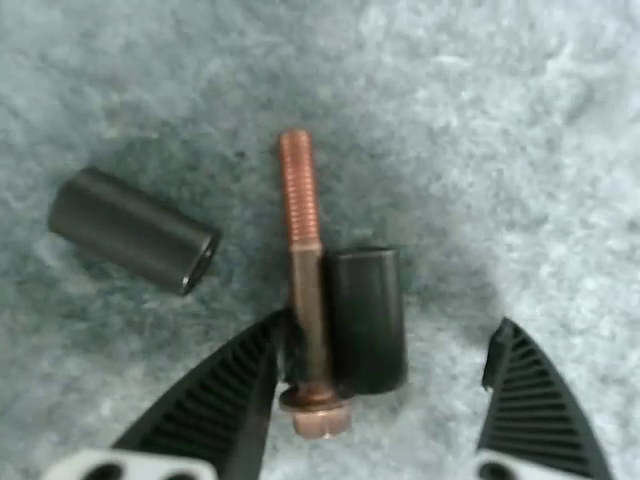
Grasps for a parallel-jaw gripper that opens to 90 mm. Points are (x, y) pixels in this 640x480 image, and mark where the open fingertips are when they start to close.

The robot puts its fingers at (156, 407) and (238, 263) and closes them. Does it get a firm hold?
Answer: No

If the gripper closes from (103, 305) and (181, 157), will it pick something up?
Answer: Yes

